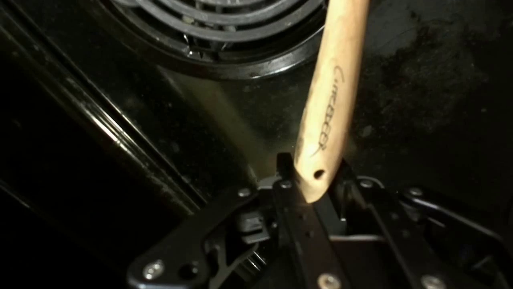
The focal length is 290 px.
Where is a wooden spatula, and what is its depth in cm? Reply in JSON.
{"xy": [332, 100], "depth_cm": 13.3}
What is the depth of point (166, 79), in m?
0.236
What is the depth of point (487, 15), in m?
0.214
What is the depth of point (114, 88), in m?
0.240
